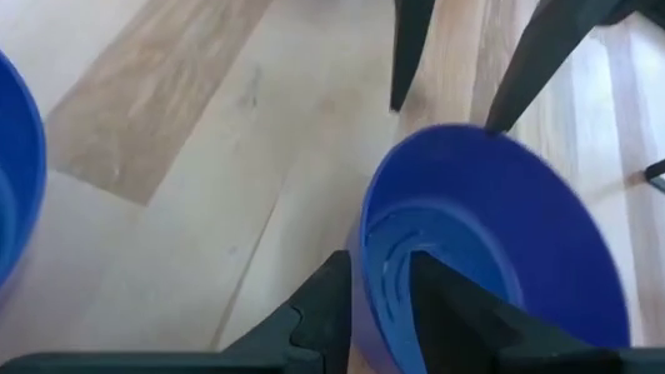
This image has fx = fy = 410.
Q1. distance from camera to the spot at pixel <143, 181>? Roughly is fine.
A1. About 15 cm.

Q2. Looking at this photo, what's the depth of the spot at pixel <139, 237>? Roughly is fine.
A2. 14 cm from the camera.

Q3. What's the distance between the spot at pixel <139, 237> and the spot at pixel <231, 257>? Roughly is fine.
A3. The distance is about 3 cm.

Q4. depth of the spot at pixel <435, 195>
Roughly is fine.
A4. That's 18 cm.

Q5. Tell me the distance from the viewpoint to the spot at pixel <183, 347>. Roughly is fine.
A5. I'd say 13 cm.

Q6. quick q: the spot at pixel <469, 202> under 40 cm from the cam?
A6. yes

